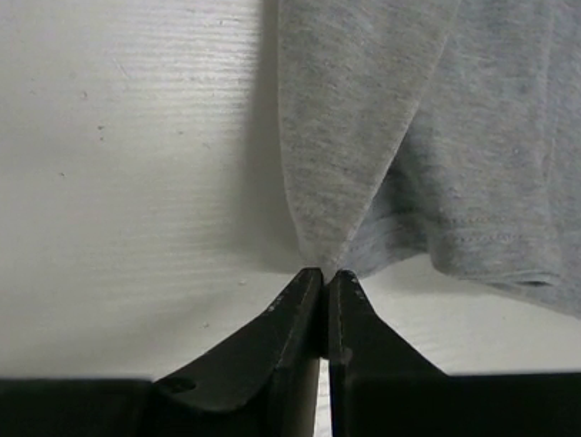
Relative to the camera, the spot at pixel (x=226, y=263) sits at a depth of 0.192 meters.
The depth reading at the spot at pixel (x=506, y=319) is 0.236 meters.
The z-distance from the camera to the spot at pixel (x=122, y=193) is 0.179 meters.
